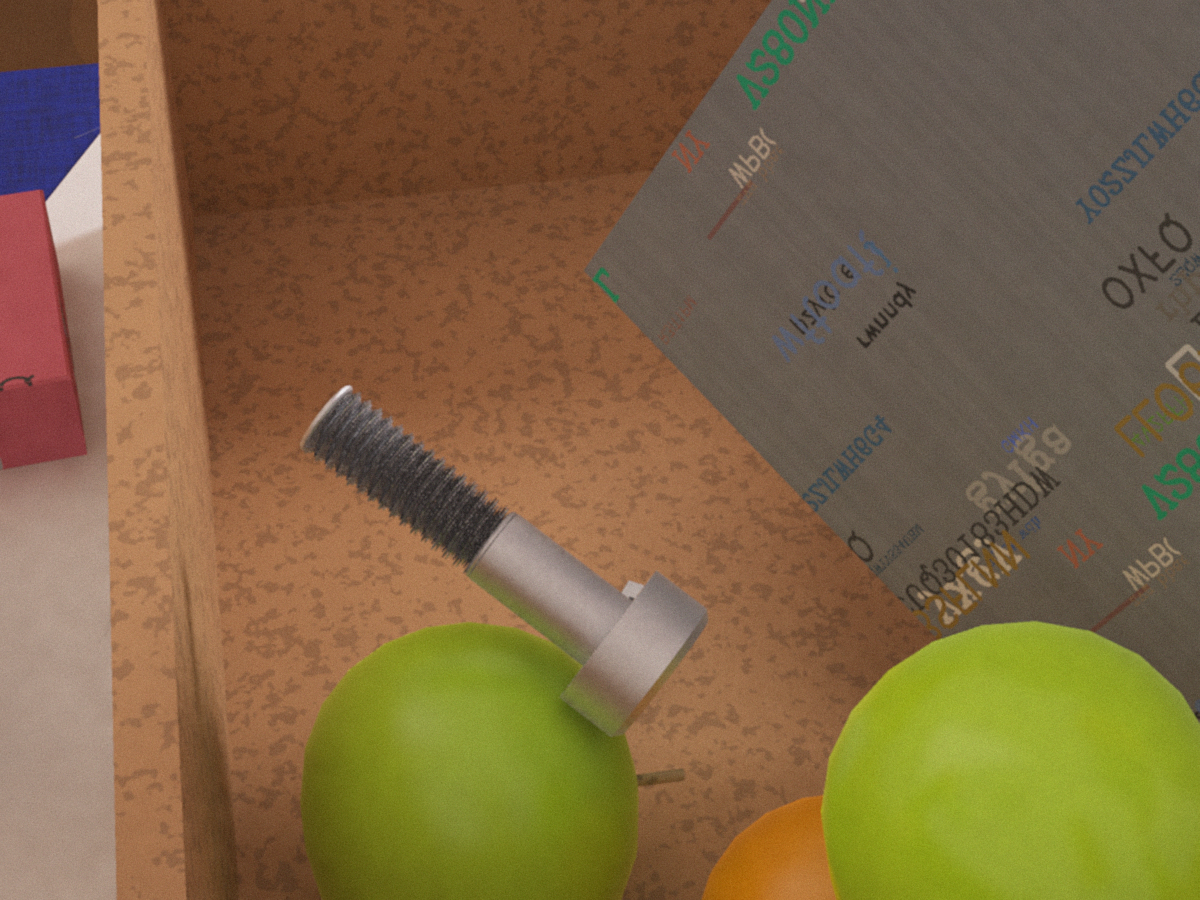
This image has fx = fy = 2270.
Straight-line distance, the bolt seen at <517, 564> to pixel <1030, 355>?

They're about 0.104 m apart.

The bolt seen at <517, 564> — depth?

Close to 0.424 m.

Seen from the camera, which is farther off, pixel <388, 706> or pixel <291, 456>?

I think pixel <291, 456>.

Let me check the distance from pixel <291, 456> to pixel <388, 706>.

roughly 0.160 m

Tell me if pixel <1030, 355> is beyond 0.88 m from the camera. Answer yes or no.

No.

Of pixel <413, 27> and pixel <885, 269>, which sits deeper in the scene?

It would be pixel <413, 27>.

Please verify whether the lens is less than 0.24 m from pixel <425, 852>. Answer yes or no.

No.

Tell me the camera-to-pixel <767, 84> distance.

Close to 0.435 m.

